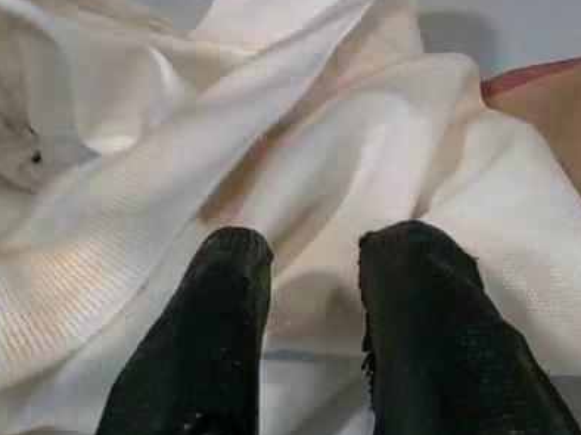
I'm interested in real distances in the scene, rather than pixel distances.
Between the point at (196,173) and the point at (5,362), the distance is 5.4cm.
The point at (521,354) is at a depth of 6.8cm.
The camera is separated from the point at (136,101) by 17.9cm.
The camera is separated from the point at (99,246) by 12.2cm.
